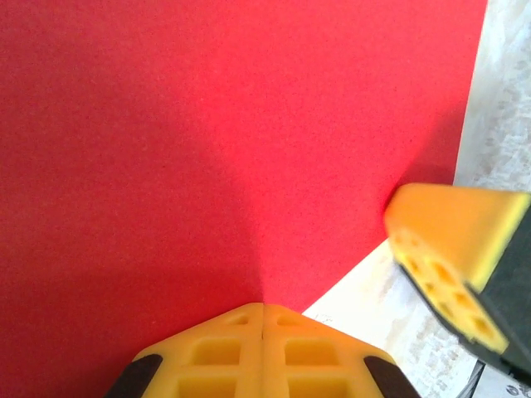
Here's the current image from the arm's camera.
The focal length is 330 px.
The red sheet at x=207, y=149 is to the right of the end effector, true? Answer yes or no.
no
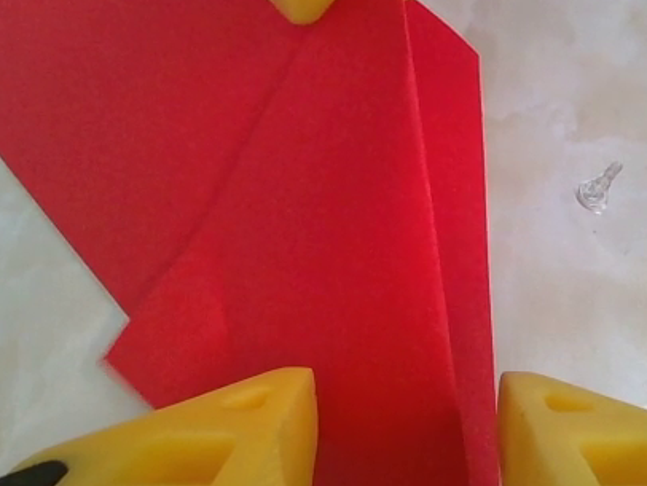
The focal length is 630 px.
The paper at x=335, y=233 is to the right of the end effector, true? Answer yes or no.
no
